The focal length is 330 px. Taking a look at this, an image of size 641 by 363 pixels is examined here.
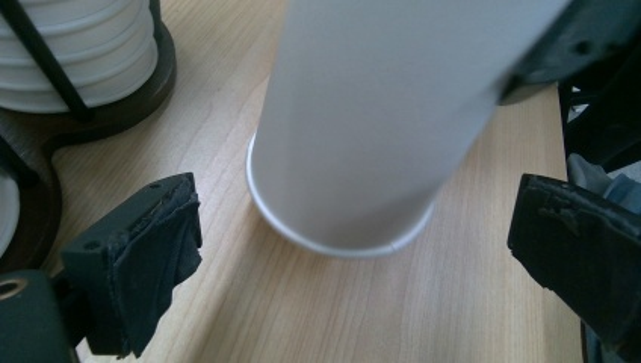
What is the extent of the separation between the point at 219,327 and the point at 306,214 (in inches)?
2.71

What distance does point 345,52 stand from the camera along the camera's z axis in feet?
0.250

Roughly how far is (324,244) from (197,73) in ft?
0.454

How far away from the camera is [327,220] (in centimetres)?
11.6

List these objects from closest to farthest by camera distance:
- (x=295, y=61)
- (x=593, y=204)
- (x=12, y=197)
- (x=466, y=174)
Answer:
(x=593, y=204), (x=295, y=61), (x=12, y=197), (x=466, y=174)

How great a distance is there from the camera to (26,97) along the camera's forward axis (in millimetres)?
140

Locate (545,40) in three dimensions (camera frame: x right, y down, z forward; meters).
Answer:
(0.047, -0.030, 0.069)

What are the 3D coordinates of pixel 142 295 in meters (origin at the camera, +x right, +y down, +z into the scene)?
(-0.036, 0.023, 0.065)

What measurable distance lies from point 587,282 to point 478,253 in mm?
142

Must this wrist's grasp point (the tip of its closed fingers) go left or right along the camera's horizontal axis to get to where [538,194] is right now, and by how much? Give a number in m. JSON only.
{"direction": "right", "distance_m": 0.041}

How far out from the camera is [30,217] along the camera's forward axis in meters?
0.131

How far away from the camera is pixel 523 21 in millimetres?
65

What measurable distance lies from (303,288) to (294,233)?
0.045m

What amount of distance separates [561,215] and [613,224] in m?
0.010

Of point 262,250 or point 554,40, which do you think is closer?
point 554,40

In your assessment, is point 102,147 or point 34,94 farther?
point 102,147

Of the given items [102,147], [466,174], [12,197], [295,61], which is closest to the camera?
[295,61]

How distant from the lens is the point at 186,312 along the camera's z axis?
5.54 inches

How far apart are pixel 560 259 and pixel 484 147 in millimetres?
188

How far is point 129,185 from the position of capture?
0.518 ft

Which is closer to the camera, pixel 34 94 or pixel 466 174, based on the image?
pixel 34 94

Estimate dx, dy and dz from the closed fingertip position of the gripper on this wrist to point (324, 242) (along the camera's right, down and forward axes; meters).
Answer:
(-0.008, 0.016, 0.011)

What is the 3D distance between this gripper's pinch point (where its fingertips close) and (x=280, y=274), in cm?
6.6

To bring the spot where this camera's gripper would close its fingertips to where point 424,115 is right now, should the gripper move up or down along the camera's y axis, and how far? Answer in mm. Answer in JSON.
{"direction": "up", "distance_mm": 24}

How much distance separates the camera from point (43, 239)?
13.1 cm

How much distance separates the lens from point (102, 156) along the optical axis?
0.160m

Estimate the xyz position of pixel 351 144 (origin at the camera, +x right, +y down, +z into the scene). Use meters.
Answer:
(0.008, -0.010, 0.091)
